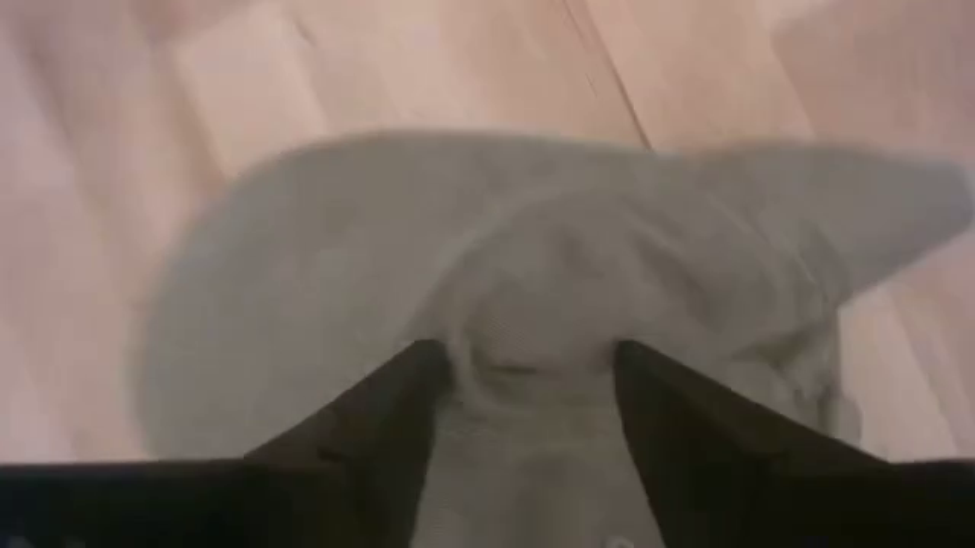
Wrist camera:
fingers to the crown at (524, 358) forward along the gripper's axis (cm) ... 2.8
